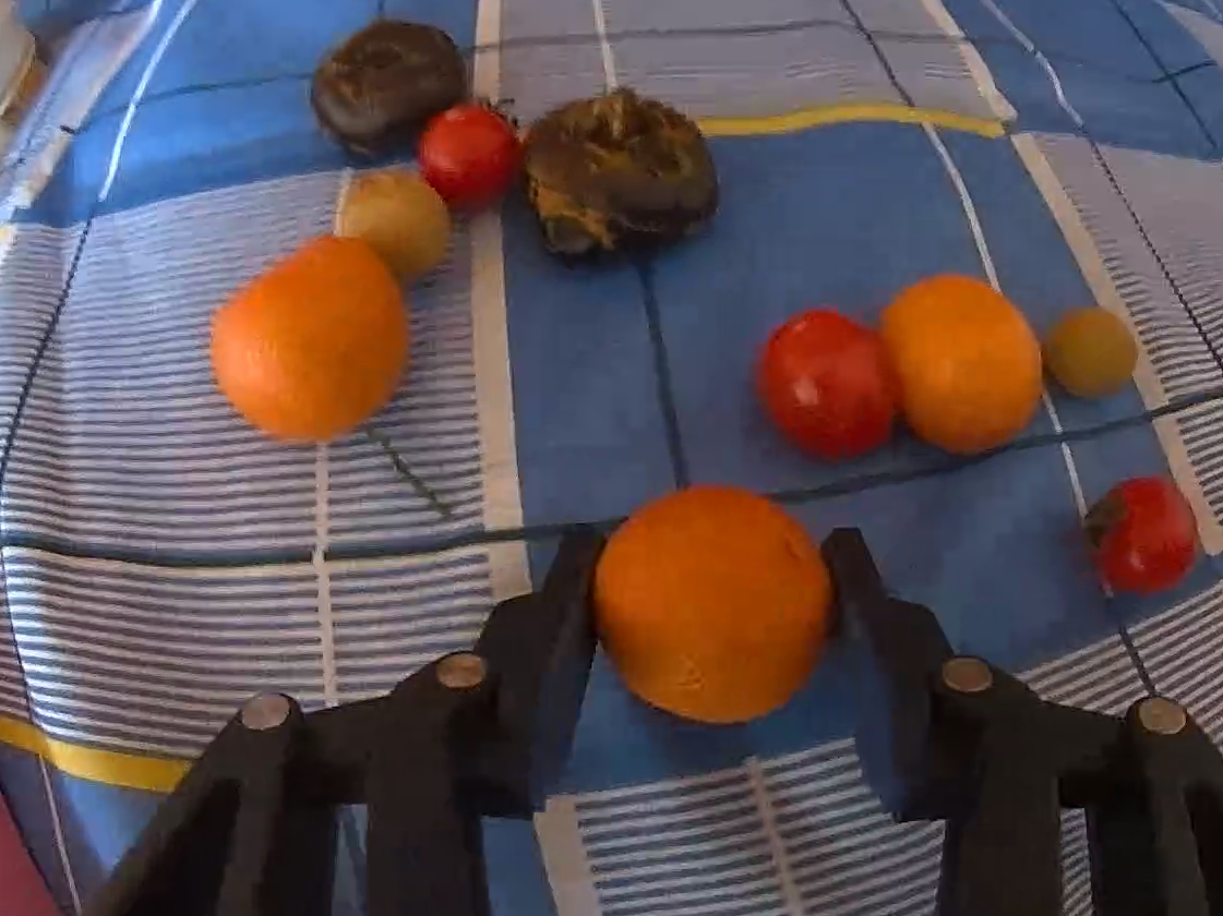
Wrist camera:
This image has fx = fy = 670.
**I'm curious, which is larger in real life, the small red fruit at pixel (1142, 535) or the orange at pixel (712, 590)?
Options: the orange | the small red fruit**
the orange

**To get to the blue checked cloth at pixel (924, 79) in this view, which way must the orange at pixel (712, 590) slide, left or right?
Options: left | right**
right

**To reach the small red fruit at pixel (1142, 535), does the orange at pixel (712, 590) need to go left or right, judging by the image?
Options: right | left**
right

**As seen in the frame, should the orange at pixel (712, 590) be carried up or down to reach the blue checked cloth at pixel (924, 79)?
Options: up | down**
up

**Toward the small red fruit at pixel (1142, 535) in the image: is the blue checked cloth at pixel (924, 79) moved up or down?
Options: up | down**
down

**to bring the small red fruit at pixel (1142, 535) to the blue checked cloth at pixel (924, 79), closer to camera or farther from camera?
Options: farther | closer**
farther

**Along the camera's depth axis, is the blue checked cloth at pixel (924, 79) closer or farther than the orange at pixel (712, 590)?
Options: farther | closer**
farther

